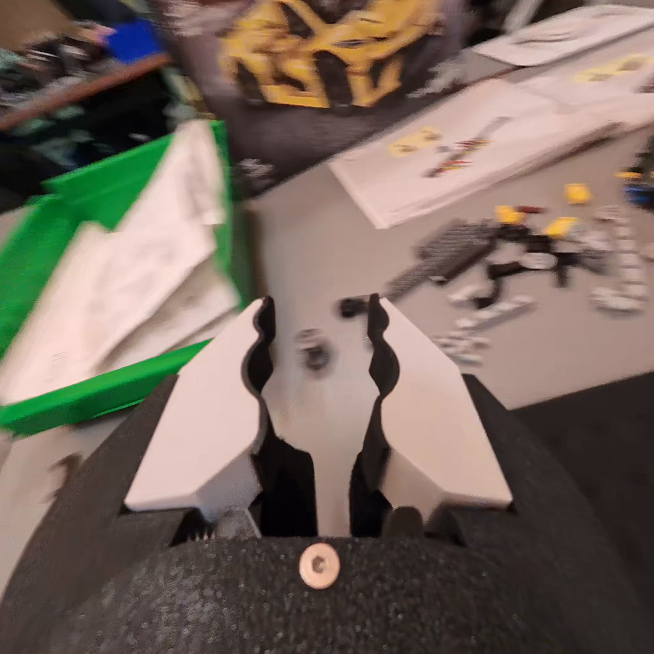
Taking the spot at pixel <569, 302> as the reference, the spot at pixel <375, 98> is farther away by 22.9 centimetres.
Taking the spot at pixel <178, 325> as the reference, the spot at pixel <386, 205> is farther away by 13.1 centimetres.
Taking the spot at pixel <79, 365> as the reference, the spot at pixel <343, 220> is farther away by 11.4 centimetres.
